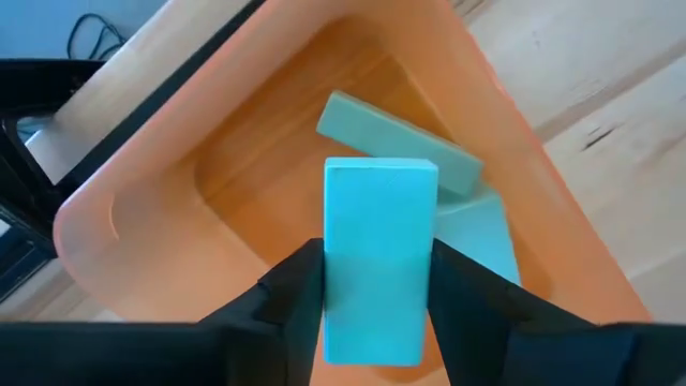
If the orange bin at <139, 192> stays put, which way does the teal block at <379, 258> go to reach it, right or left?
left
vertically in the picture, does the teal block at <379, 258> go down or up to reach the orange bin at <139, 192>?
up
